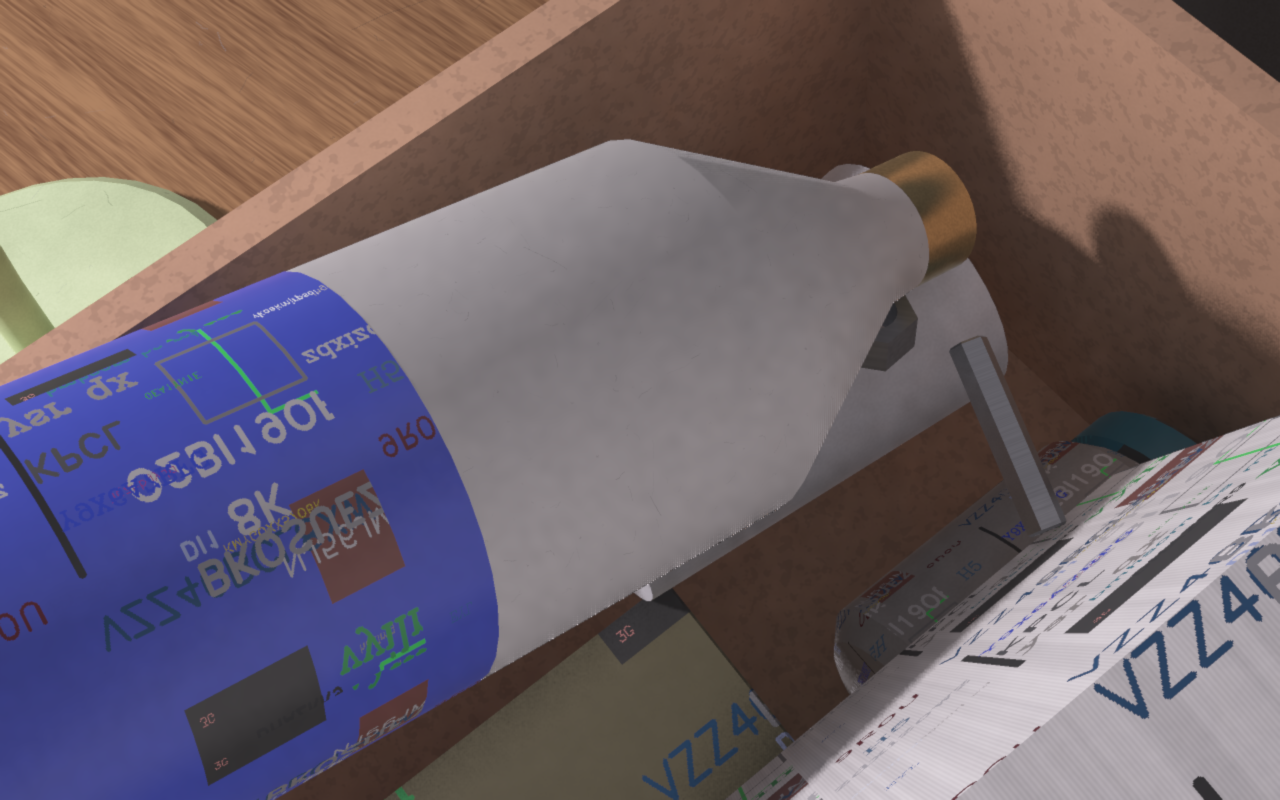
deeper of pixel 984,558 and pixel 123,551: pixel 984,558
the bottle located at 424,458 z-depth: 281 millimeters
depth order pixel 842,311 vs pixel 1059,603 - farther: pixel 842,311
